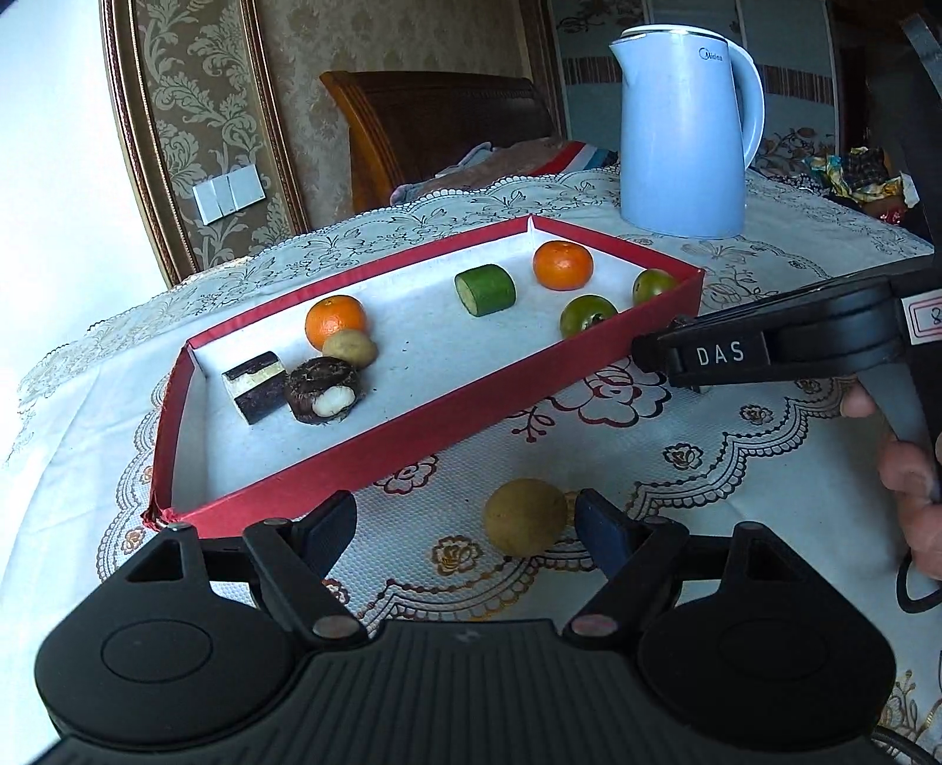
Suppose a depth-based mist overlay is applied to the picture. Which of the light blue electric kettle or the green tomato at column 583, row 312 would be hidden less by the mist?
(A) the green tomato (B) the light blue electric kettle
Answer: A
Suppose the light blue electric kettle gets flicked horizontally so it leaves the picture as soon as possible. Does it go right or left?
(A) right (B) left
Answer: A
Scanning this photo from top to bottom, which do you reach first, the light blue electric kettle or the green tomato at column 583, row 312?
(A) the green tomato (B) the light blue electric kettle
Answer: B
